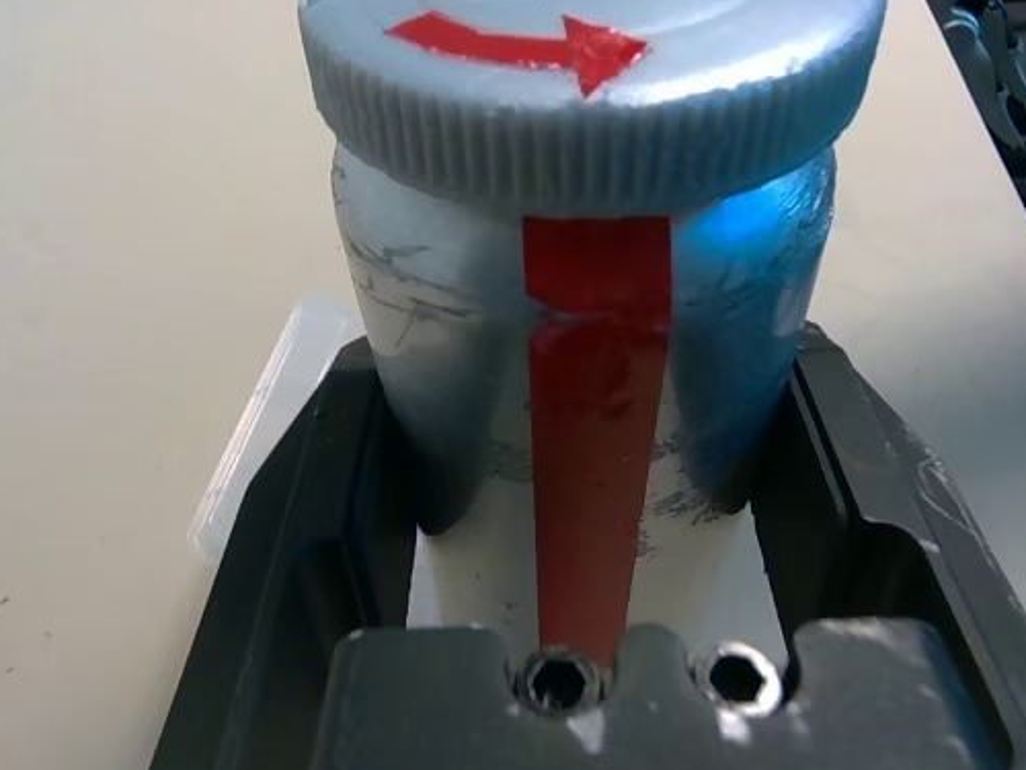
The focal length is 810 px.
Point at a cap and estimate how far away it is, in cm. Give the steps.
Pixel: (612, 40)
Edges: (304, 41), (877, 41)
Size in pixels = 877 - 304 = 573 px
Actual size: about 4.9 cm
Distance from the camera = focal length * actual size / size in pixels = 810 * 4.9 / 573 = 6.9 cm
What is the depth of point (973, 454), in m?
0.255
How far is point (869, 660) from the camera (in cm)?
6.2
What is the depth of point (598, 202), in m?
0.064
